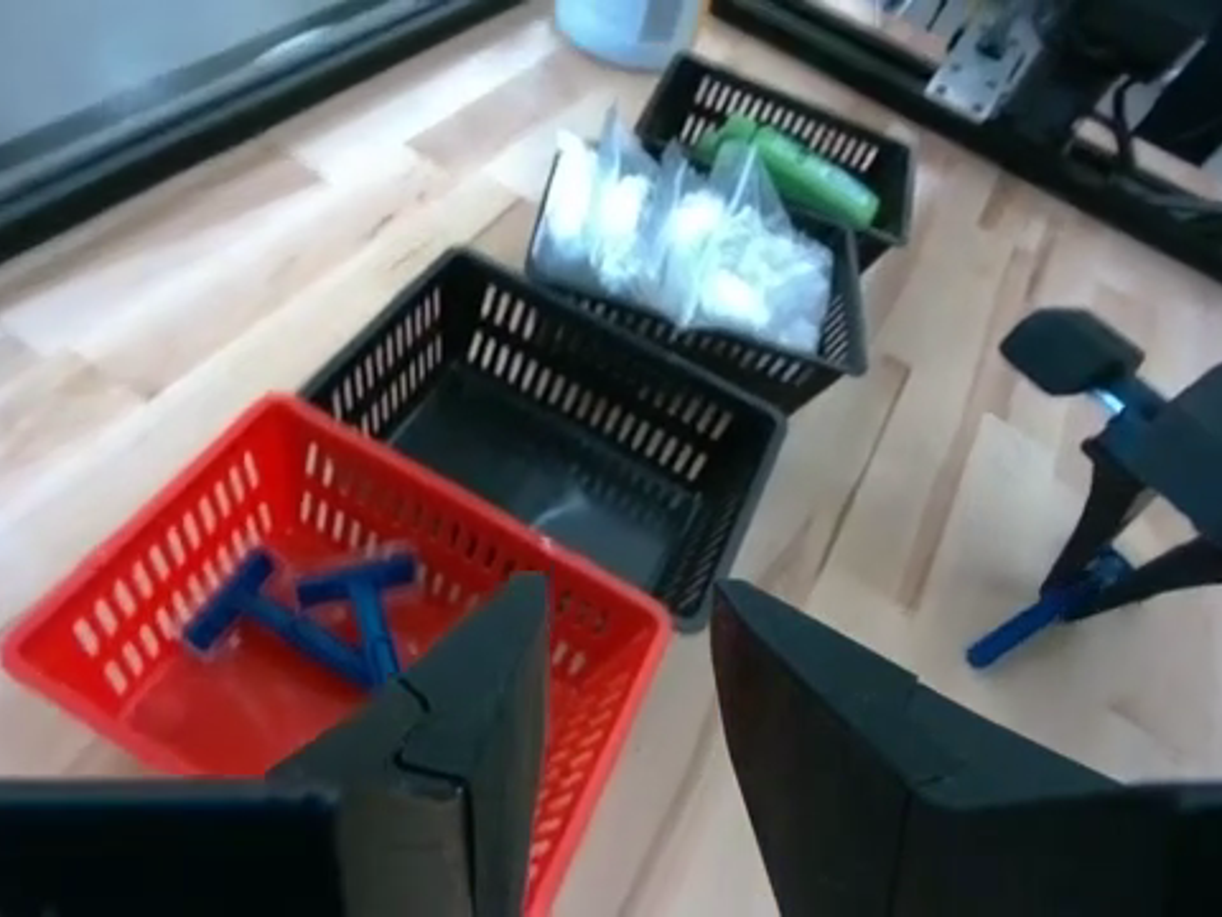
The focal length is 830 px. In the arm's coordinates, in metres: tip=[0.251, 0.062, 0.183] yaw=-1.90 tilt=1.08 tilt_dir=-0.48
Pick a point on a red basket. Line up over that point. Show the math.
Red basket: at (143, 612)
Going straight down, the gripper lands: below the picture
Error right in the picture ≈ -0.100 m
Error up in the picture ≈ 0.073 m
Picture right, in the arm's axes = (cos(yaw), sin(yaw)) = (cos(-1.90), sin(-1.90)) = (-0.323, -0.946)
Picture up, in the arm's axes = (-sin(yaw), cos(yaw)) = (0.946, -0.323)
Move = error right · picture right + error up · picture up = -0.100 · (-0.323, -0.946) + 0.073 · (0.946, -0.323) = (0.101, 0.071) m
New position = tip + move = (0.251, 0.062) + (0.101, 0.071) = (0.352, 0.133) m
Length of the move = √(0.101² + 0.071²) = 0.123 m
Already lined up (within 0.02 m)? 0.123 ≥ 0.02, so no
